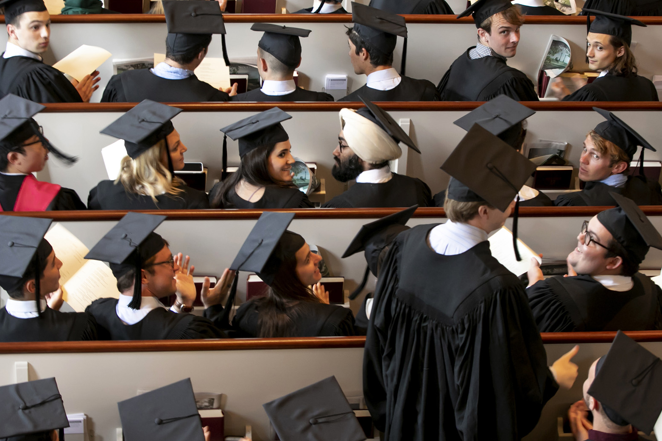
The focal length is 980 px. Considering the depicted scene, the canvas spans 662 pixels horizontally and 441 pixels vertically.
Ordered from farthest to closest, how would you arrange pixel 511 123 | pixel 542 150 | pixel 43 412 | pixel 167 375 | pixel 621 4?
pixel 621 4 > pixel 542 150 > pixel 511 123 > pixel 167 375 > pixel 43 412

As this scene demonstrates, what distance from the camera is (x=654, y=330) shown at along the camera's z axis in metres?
3.64

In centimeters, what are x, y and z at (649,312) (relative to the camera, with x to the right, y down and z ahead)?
(119, 35, 370)

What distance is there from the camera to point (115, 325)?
355 cm

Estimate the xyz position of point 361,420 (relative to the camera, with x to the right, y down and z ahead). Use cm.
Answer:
(11, 74, 363)

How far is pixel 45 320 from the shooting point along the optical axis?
3.49 m

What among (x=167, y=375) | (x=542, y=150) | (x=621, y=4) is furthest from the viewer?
(x=621, y=4)

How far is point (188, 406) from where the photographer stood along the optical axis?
3.07 m

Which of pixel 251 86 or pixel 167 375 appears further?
pixel 251 86

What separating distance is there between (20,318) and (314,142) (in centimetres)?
184

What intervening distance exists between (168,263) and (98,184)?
95 centimetres

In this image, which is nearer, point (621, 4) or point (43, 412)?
point (43, 412)

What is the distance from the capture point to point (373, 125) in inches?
165

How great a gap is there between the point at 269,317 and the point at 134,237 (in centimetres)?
57

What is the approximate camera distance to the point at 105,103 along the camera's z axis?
454 cm

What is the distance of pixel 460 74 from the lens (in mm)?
5283

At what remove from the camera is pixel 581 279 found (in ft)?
12.0

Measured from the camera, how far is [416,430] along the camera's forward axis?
3386 millimetres

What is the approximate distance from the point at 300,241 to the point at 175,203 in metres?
0.83

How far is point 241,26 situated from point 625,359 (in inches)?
120

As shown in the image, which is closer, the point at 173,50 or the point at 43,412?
the point at 43,412

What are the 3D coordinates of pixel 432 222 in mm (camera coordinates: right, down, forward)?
(423, 8, 4083)

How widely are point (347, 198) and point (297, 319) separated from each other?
0.87 m
